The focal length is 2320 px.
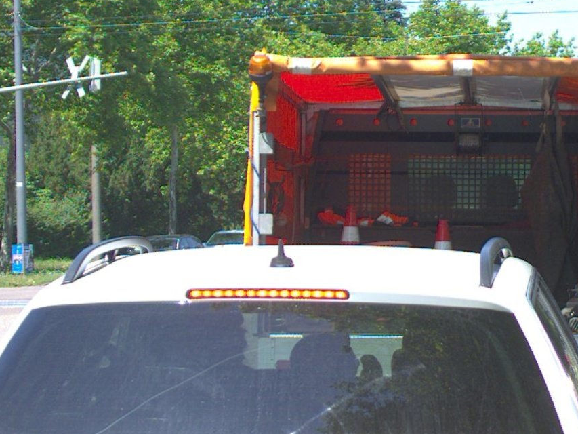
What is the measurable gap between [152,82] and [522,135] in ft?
214

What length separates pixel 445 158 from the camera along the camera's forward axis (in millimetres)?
15015

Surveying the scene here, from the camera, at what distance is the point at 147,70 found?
78.0m

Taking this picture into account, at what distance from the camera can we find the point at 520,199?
15.0 meters

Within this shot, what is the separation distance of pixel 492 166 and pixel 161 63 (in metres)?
63.9

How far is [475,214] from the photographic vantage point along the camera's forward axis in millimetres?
14989

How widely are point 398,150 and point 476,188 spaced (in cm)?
56

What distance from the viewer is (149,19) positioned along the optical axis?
78.9 meters

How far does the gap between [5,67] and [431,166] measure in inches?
2443

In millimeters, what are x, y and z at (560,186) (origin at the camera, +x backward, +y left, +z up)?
(-13462, -1579, 177)

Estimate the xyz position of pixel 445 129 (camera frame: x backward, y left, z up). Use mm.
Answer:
(-14988, -1010, 558)

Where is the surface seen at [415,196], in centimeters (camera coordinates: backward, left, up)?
(-1505, -82, 13)

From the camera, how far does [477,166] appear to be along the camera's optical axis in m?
15.0

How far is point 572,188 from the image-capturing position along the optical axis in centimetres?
1344

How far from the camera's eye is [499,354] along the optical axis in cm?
455

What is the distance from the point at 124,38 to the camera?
76.4 metres

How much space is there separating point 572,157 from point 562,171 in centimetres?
9
